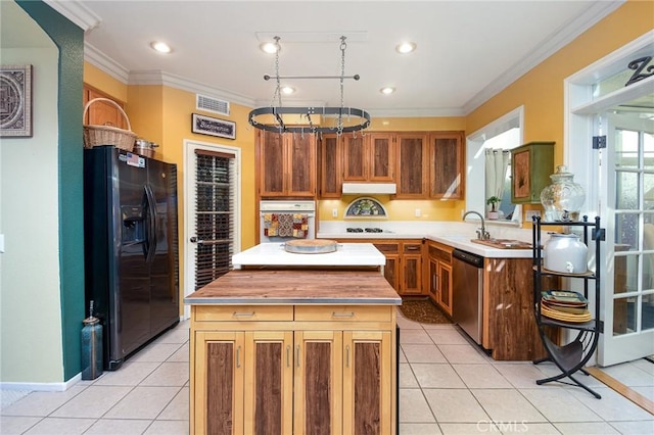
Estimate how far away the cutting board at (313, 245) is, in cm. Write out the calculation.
Edge pixels: (283, 246), (337, 246)
True size ≈ 37.7 cm
Size in pixels = 337 - 283 = 54 px
Focal length ≈ 290 px
Distance from the camera = focal length · true size / size in pixels = 290 · 37.7 / 54 = 202.5 cm
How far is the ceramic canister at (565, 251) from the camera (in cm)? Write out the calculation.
Edge pixels: (543, 253), (588, 253)
True size ≈ 32.3 cm
Size in pixels = 588 - 543 = 45 px
Distance from the camera = focal length · true size / size in pixels = 290 · 32.3 / 45 = 208.2 cm
